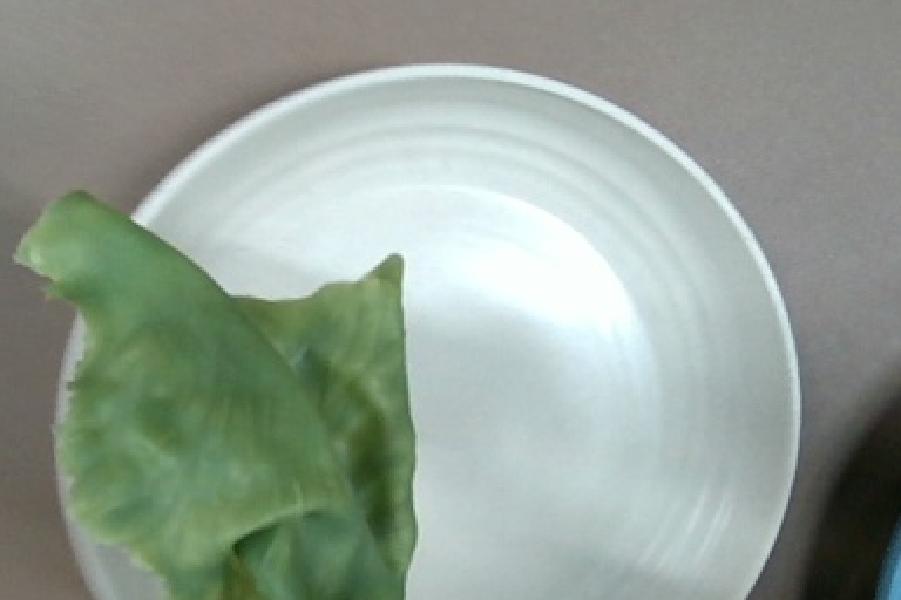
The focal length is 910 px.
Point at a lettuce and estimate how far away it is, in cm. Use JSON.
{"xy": [233, 444], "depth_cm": 13.9}
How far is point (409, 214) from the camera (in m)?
0.24
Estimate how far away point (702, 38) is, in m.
0.25
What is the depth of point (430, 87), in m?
0.22
